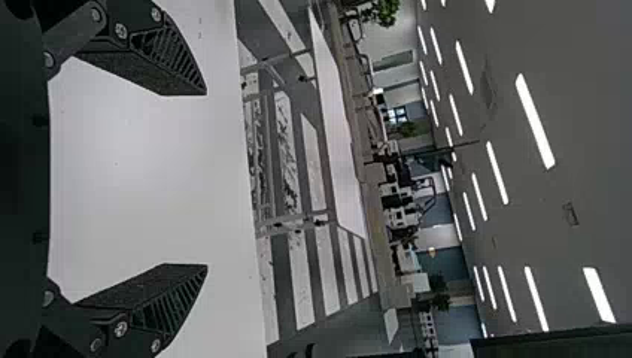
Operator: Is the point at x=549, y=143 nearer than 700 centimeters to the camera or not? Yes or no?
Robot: yes
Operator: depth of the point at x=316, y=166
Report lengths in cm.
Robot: about 399 centimeters
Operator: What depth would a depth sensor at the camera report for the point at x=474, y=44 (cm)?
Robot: about 595 centimeters
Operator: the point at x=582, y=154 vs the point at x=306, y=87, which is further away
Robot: the point at x=306, y=87
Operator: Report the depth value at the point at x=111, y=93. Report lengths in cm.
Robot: about 39 centimeters
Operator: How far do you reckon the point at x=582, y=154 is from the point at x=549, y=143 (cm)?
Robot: about 67 centimeters
